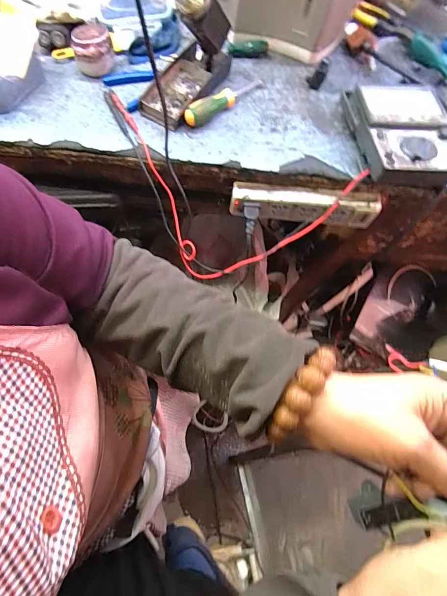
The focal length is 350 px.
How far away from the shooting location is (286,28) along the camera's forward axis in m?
0.61

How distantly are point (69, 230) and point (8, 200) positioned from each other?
0.06m

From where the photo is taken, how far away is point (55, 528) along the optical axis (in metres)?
0.22

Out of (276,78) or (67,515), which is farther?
(276,78)

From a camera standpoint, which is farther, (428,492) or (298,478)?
(298,478)

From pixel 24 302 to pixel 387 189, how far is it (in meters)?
0.51

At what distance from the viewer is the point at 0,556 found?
0.523 ft

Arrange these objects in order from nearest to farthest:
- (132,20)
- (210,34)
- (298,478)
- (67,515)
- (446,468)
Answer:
(67,515) → (446,468) → (210,34) → (132,20) → (298,478)

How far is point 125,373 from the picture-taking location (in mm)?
417

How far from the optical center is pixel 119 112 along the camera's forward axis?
0.52 metres

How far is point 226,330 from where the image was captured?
29.7 centimetres

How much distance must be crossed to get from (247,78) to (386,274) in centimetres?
81.6

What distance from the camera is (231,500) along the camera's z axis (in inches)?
39.00

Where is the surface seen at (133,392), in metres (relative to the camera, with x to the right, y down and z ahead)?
(-0.112, 0.114, 0.412)

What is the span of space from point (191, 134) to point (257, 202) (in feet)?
0.46

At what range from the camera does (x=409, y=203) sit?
0.59 metres

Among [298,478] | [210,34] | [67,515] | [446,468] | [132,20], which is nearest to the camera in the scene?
[67,515]

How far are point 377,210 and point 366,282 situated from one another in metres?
0.67

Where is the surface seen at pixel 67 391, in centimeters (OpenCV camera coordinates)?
(-12.9, 7.6, 27.1)

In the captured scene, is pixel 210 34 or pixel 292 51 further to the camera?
pixel 292 51

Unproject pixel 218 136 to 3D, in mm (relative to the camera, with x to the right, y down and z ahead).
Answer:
(-14, -239, 531)

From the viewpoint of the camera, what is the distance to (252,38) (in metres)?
0.61

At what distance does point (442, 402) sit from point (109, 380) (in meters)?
0.30
